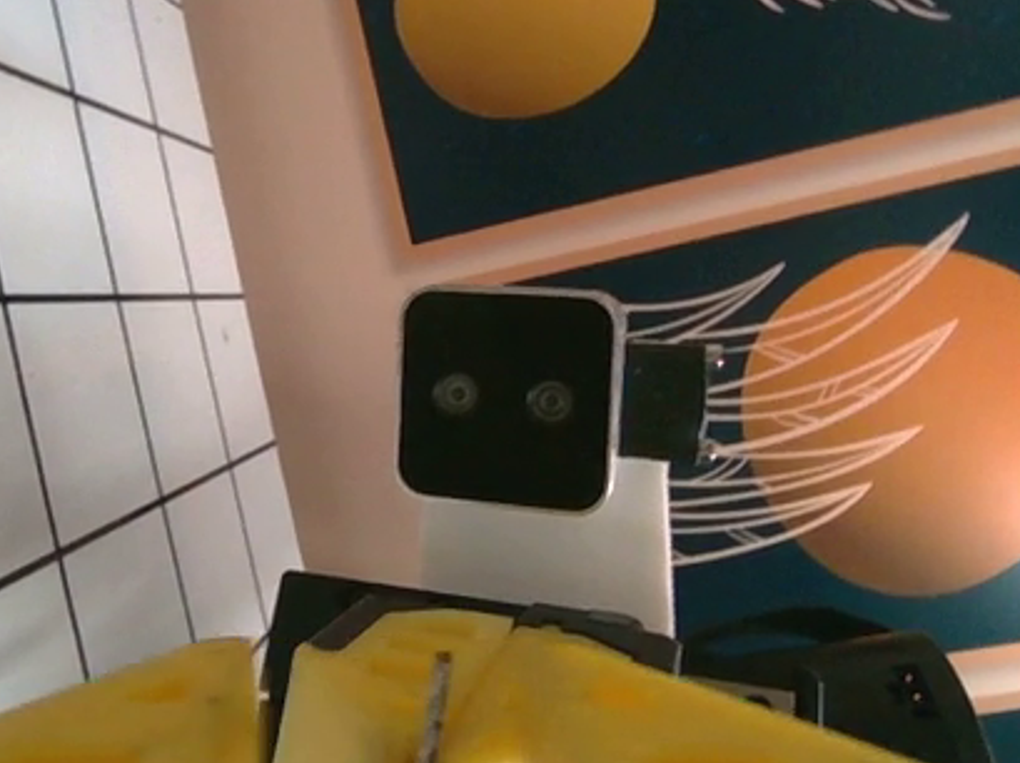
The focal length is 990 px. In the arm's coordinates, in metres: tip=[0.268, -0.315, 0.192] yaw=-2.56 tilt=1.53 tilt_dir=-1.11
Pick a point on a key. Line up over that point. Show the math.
Key: pixel (430, 749)
Going straight down, the gripper lands: left of the picture
Error right in the picture ≈ 0.014 m
Error up in the picture ≈ 0.001 m
Picture right, in the arm's axes = (cos(yaw), sin(yaw)) = (cos(-2.56), sin(-2.56)) = (-0.836, -0.549)
Picture up, in the arm's axes = (-sin(yaw), cos(yaw)) = (0.549, -0.836)
Move = error right × picture right + error up × picture up = 0.014 × (-0.836, -0.549) + 0.001 × (0.549, -0.836) = (-0.011, -0.009) m
New position = tip + move = (0.268, -0.315) + (-0.011, -0.009) = (0.257, -0.324) m
Length of the move = √((-0.011)² + (-0.009)²) = 0.014 m
Already lined up (within 0.02 m)? 0.014 < 0.02, so yes
